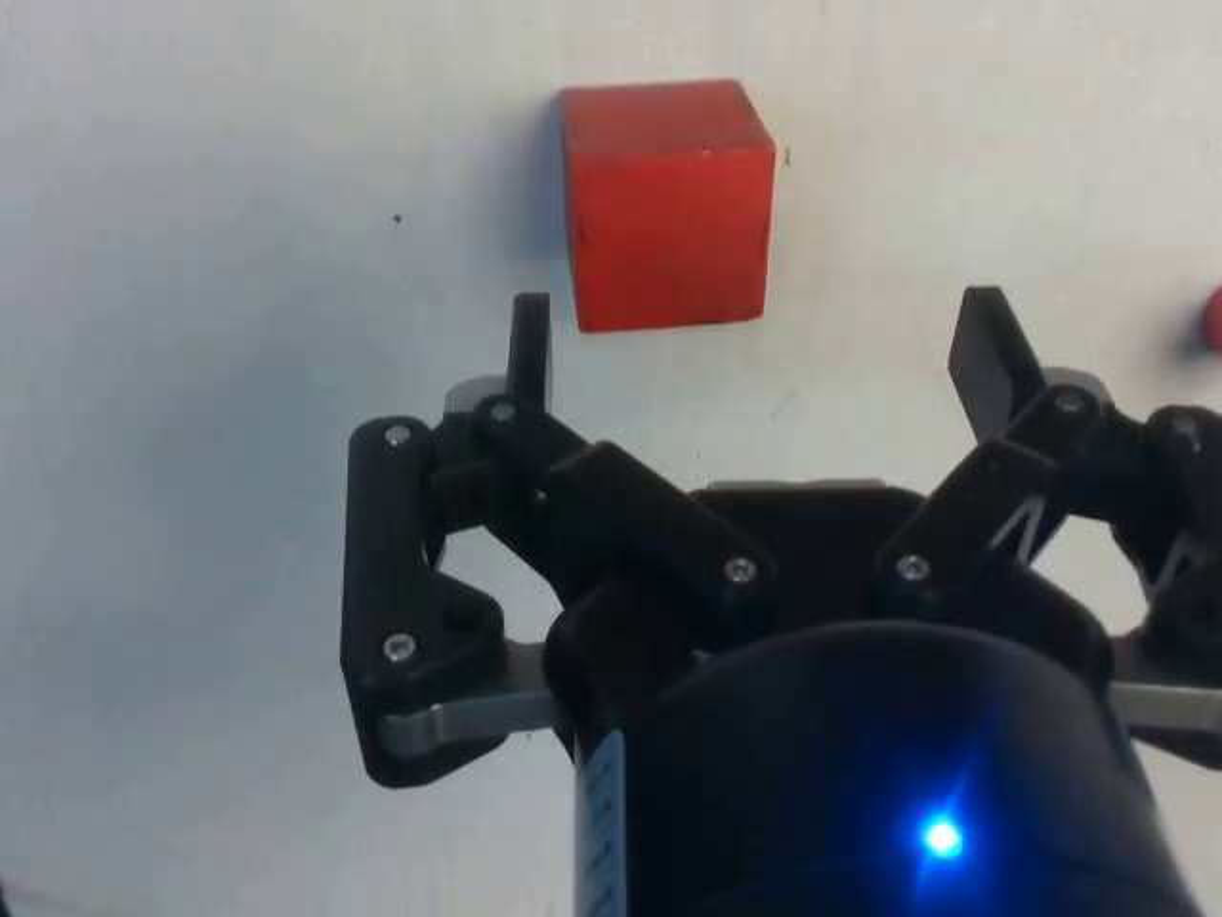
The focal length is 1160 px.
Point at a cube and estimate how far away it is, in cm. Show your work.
Location: (669, 199)
Edges: (664, 84), (679, 325)
Size in pixels = sqrt((679 - 664)**2 + (325 - 84)**2) = 241 px
Actual size ~ 6.5 cm
Distance from the camera = focal length * actual size / size in pixels = 1160 * 6.5 / 241 = 31.3 cm
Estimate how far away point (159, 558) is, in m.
0.401
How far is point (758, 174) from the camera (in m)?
0.283
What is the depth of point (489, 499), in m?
0.179
